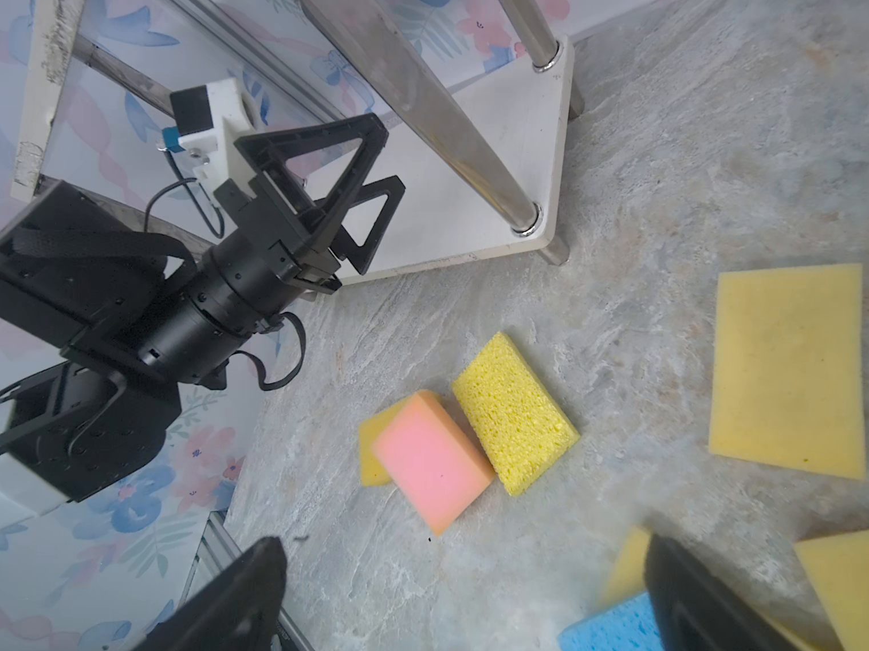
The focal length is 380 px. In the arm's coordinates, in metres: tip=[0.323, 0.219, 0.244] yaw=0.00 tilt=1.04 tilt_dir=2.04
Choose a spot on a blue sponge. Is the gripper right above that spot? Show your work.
Blue sponge: at (610, 645)
Going straight down, the gripper lands at: (667, 529)
Error right in the image ≈ -0.036 m
Error up in the image ≈ -0.060 m
Image right, in the arm's axes = (cos(yaw), sin(yaw)) = (cos(0.00), sin(0.00)) = (1.000, 0.000)
Image up, in the arm's axes = (-sin(yaw), cos(yaw)) = (0.000, 1.000)
Move = error right * image right + error up * image up = -0.036 * (1.000, 0.000) + (-0.060) * (0.000, 1.000) = (-0.036, -0.060) m
Target = tip + move = (0.323, 0.219) + (-0.036, -0.060) = (0.287, 0.159) m
Distance to move = sqrt((-0.036)^2 + (-0.060)^2) = 0.070 m
Lined up (within 0.02 m)? 0.070 >= 0.02, so no
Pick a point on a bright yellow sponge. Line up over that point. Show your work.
Bright yellow sponge: at (526, 433)
Going straight down, the gripper lands at: (667, 529)
Error right in the image ≈ -0.094 m
Error up in the image ≈ 0.070 m
Image right, in the arm's axes = (cos(yaw), sin(yaw)) = (cos(0.00), sin(0.00)) = (1.000, 0.000)
Image up, in the arm's axes = (-sin(yaw), cos(yaw)) = (0.000, 1.000)
Move = error right * image right + error up * image up = -0.094 * (1.000, 0.000) + 0.070 * (0.000, 1.000) = (-0.094, 0.070) m
Target = tip + move = (0.323, 0.219) + (-0.094, 0.070) = (0.229, 0.289) m
Distance to move = sqrt((-0.094)^2 + 0.070^2) = 0.117 m
Already lined up (within 0.02 m)? 0.117 >= 0.02, so no
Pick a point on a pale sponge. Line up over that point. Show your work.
Pale sponge: at (435, 464)
Going straight down, the gripper lands at: (667, 529)
Error right in the image ≈ -0.172 m
Error up in the image ≈ 0.050 m
Image right, in the arm's axes = (cos(yaw), sin(yaw)) = (cos(0.00), sin(0.00)) = (1.000, 0.000)
Image up, in the arm's axes = (-sin(yaw), cos(yaw)) = (0.000, 1.000)
Move = error right * image right + error up * image up = -0.172 * (1.000, 0.000) + 0.050 * (0.000, 1.000) = (-0.172, 0.050) m
Target = tip + move = (0.323, 0.219) + (-0.172, 0.050) = (0.151, 0.269) m
Distance to move = sqrt((-0.172)^2 + 0.050^2) = 0.179 m
Already lined up (within 0.02 m)? 0.179 >= 0.02, so no
